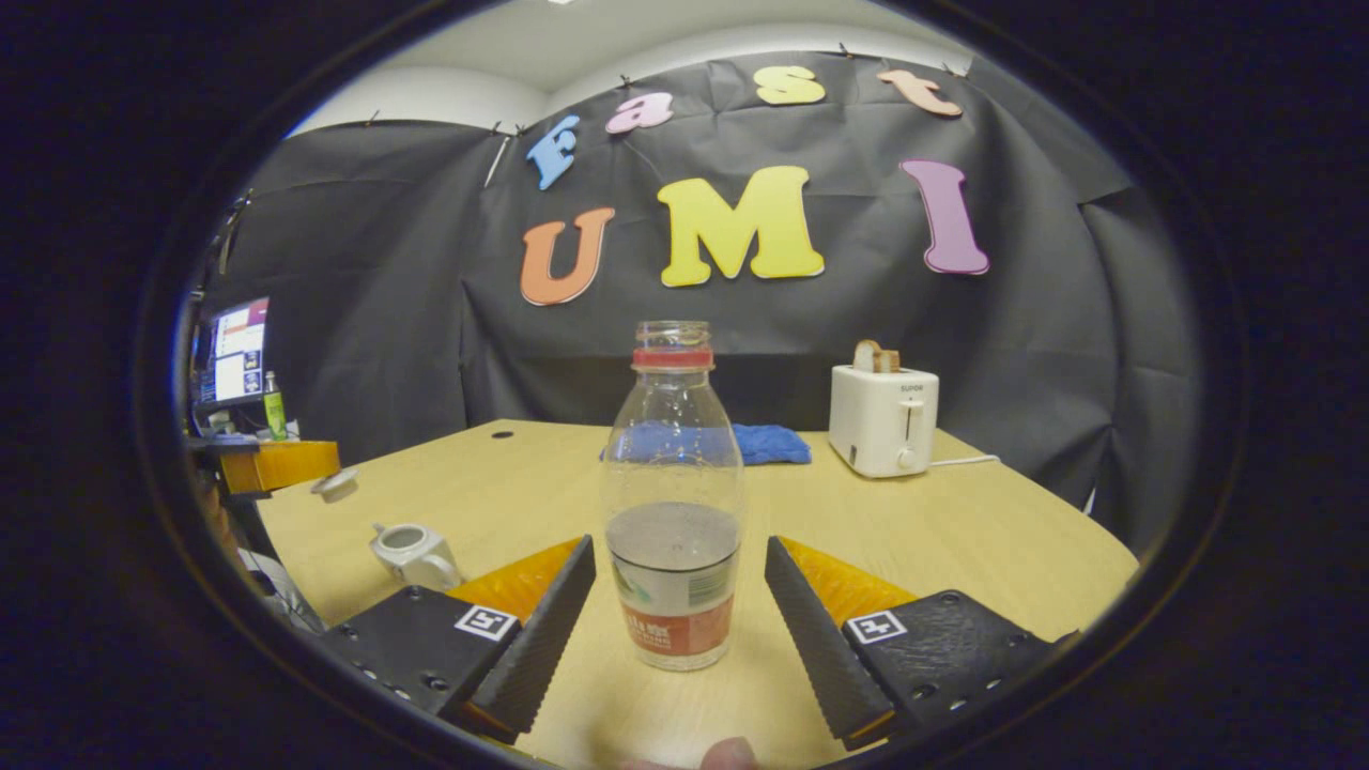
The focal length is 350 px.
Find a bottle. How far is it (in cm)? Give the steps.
Pixel: (672, 456)
Edges: (602, 495), (741, 495)
Apparent span = 741 - 602 = 139 px
Actual span: about 6.0 cm
Depth = focal length * actual span / apparent span = 350 * 6.0 / 139 = 15.1 cm
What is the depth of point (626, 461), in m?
0.143
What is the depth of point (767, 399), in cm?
76.0
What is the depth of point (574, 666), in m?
0.174
